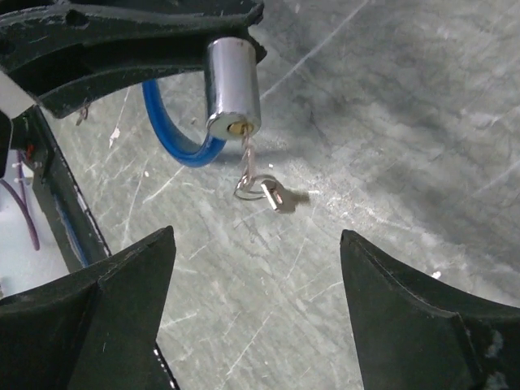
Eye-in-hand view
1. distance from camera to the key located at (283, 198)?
9.8 in
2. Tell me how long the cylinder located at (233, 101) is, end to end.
1.8 in
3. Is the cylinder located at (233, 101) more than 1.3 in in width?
No
